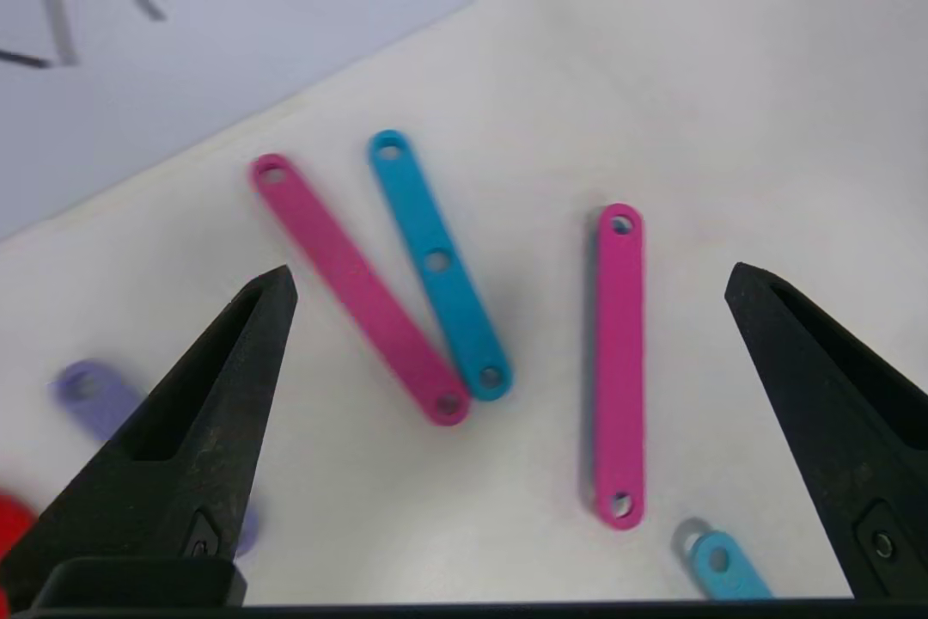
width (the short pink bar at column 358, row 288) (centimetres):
2
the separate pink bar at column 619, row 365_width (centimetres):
2
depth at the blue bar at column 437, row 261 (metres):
0.23
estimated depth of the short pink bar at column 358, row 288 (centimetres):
21
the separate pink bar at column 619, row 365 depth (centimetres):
22
